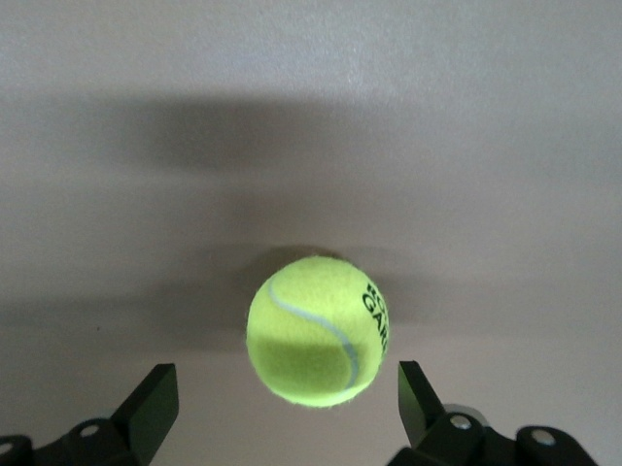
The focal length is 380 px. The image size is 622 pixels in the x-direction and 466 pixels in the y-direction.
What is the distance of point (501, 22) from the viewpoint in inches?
6.35

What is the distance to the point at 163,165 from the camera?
6.99 inches

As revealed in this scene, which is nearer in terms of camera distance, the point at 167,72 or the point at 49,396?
the point at 167,72

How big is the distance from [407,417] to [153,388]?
0.298ft

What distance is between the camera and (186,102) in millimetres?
169

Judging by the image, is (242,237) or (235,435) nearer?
(242,237)

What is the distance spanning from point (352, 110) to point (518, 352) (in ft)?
0.56

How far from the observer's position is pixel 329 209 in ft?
0.61

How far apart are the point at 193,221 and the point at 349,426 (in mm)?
160

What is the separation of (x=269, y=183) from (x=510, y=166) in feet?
0.39

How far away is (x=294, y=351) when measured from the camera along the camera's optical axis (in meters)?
0.15

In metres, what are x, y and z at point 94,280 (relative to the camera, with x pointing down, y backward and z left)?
(0.024, -0.196, 0.115)

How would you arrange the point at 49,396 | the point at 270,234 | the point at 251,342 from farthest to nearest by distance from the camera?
the point at 49,396, the point at 270,234, the point at 251,342

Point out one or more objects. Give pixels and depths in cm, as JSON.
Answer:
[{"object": "ball", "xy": [318, 331], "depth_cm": 14.6}]

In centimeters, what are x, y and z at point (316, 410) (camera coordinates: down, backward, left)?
(10.8, -23.1, -0.2)

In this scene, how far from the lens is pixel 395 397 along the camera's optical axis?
0.23 metres

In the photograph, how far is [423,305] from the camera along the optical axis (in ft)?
0.68

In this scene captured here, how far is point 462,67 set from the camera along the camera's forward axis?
16.7 cm
